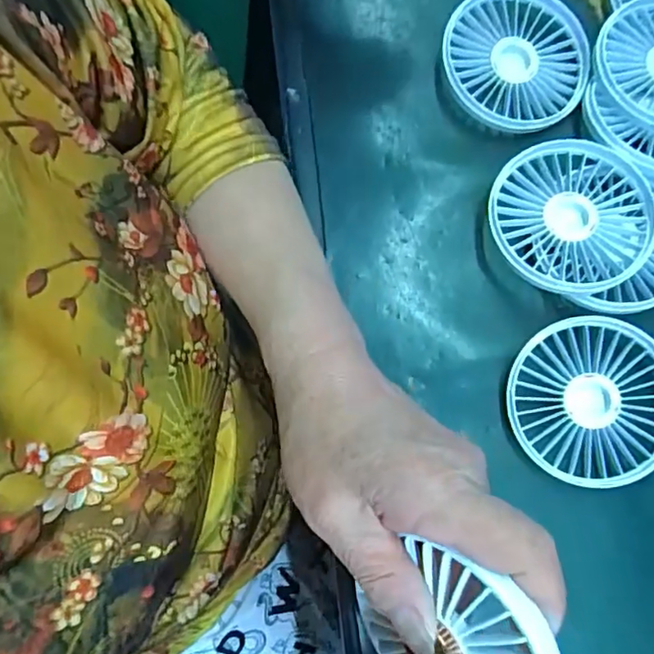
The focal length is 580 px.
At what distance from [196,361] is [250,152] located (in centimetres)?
10.5

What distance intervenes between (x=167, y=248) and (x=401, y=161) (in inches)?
6.72

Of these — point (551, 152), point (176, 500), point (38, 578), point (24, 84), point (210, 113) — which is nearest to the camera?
point (24, 84)

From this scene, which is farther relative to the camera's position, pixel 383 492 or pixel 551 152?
pixel 551 152

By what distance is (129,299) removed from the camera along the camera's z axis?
0.707ft

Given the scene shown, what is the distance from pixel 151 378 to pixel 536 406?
201 millimetres

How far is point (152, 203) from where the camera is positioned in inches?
9.44

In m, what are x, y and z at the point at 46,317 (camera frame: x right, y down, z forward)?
(-0.092, -0.003, 0.192)

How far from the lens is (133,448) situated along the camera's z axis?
220mm

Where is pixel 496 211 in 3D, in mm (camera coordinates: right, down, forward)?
(94, -64, 322)

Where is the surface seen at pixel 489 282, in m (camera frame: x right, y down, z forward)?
(0.095, -0.026, 0.337)

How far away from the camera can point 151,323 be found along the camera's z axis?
0.228 m

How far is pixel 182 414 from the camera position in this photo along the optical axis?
0.242 metres

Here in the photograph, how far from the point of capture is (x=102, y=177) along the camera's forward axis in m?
0.216

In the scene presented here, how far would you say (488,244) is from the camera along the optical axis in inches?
13.32

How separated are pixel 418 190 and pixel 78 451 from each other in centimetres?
23.5

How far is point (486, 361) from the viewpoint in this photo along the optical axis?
32.3cm

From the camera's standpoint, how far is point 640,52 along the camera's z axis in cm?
34.8

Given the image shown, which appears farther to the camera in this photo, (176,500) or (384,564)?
(176,500)

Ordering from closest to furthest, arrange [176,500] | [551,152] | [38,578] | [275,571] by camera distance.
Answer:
[38,578] → [176,500] → [551,152] → [275,571]

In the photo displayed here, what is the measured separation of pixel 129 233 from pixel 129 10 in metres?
0.099

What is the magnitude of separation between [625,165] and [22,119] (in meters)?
0.298

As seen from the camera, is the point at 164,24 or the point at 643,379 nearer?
the point at 164,24
